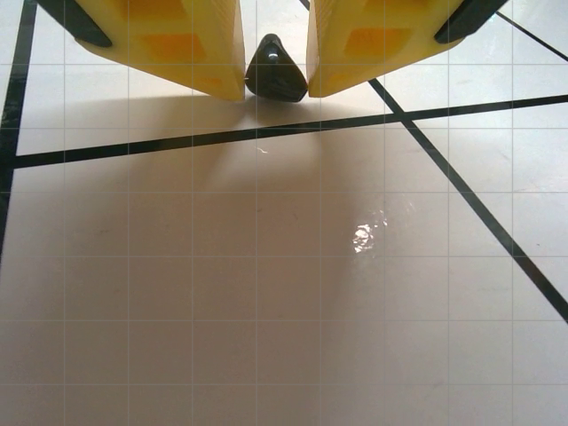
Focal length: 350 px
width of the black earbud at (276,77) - 1.4 centimeters
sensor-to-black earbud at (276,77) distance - 9.1 centimeters
